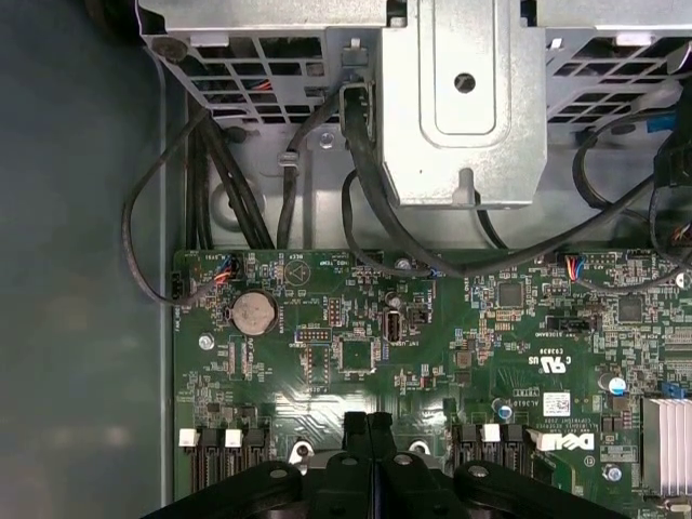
### Quick one: the spot at (556,92) or the spot at (349,354), which is farther out from the camera? Reply in plain English.
The spot at (349,354), I'd say.

### How far away from the viewer does the spot at (269,16) sit (m)? Reply in plain English.
About 0.128 metres from the camera.

### How much distance separates the camera from the spot at (350,466) (m)? Reply in plain English.
It's 0.109 metres away.

### Does the spot at (441,442) lie farther from the camera than the spot at (397,183)? (yes/no)
Yes.

### Range to the spot at (465,327) (m)? Reply in plain English.
Close to 0.206 metres.

### Please compute the straight-line distance between the spot at (441,442) and the spot at (556,92). Report lengths in m. Reply in plain English.
Straight line: 0.165 metres.

